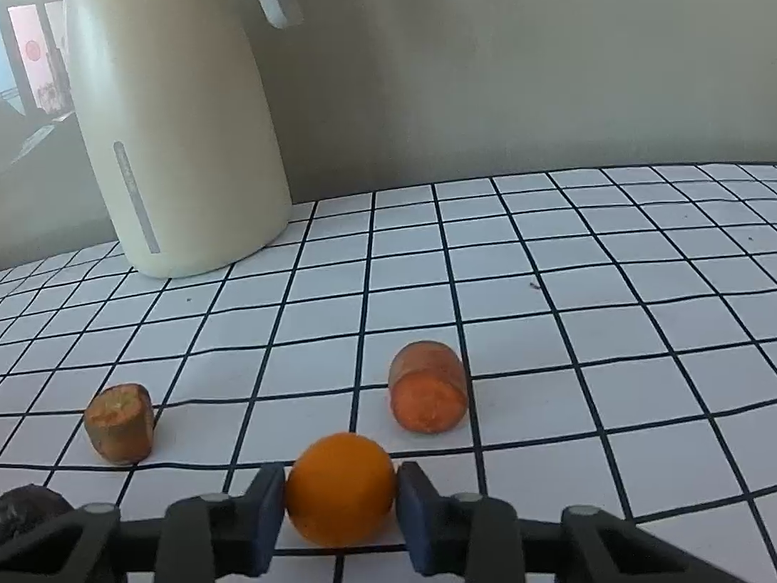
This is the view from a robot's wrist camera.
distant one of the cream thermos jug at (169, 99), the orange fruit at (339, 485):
the cream thermos jug
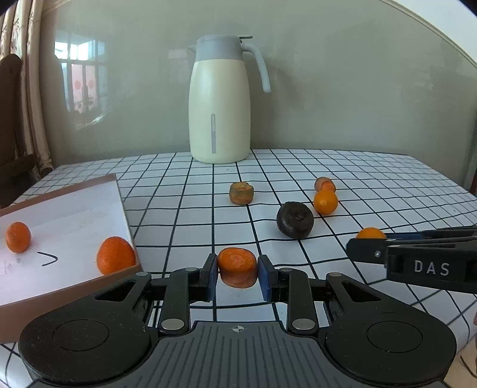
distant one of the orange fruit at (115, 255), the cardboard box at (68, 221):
the cardboard box
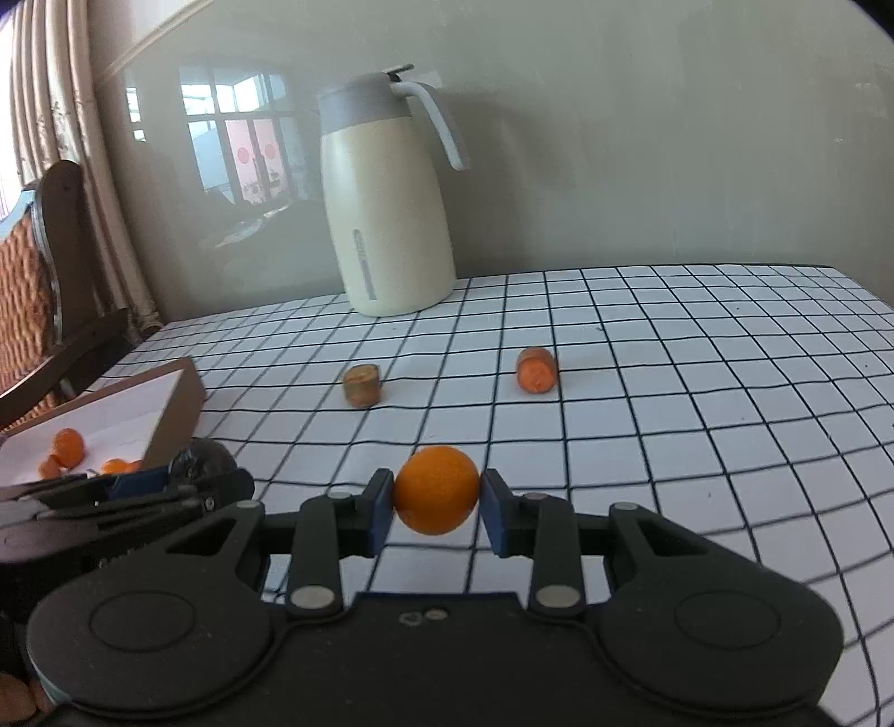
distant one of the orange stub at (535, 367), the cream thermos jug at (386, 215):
the cream thermos jug
